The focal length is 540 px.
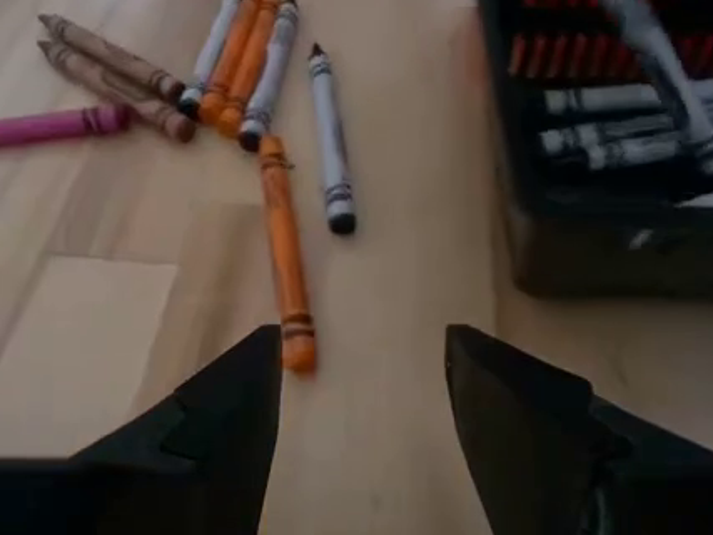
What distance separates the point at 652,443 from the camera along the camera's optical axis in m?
0.06

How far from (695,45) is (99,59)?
0.22 meters

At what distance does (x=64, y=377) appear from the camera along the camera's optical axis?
141mm

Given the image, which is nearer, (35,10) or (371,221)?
(371,221)

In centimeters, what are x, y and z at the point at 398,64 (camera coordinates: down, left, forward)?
(-8.0, -1.6, 21.3)

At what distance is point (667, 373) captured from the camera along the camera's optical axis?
5.64 inches

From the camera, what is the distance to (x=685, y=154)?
17.6cm

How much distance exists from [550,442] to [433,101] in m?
0.16

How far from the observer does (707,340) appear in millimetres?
148

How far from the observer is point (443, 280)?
0.520 ft

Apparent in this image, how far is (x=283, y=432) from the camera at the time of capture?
0.439ft

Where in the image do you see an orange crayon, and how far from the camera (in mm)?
(284, 254), 156 mm

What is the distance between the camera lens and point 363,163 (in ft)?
0.60

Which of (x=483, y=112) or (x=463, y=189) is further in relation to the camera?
(x=483, y=112)

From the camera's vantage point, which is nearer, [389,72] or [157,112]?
[157,112]

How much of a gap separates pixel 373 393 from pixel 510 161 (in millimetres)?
66

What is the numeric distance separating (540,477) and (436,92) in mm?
160

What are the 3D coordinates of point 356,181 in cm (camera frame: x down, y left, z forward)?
(-2.9, 0.0, 17.9)
